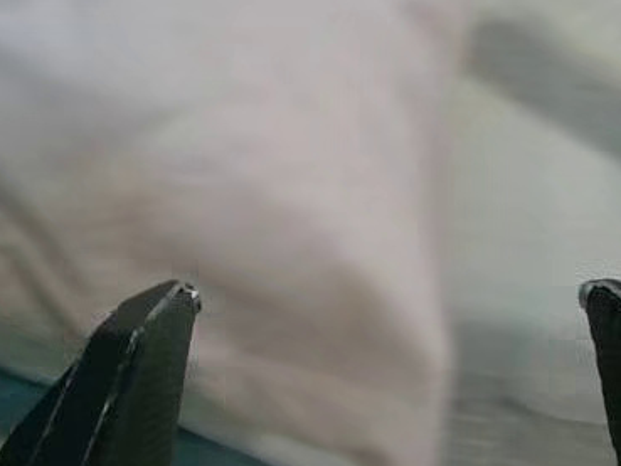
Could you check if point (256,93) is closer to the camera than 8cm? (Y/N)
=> N.
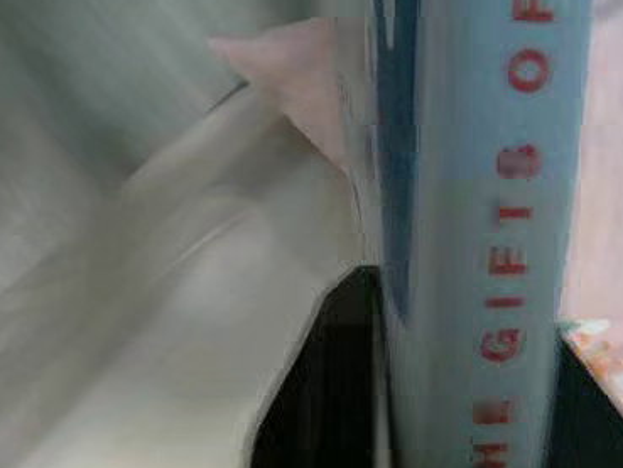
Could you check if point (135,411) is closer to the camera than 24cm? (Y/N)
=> N.
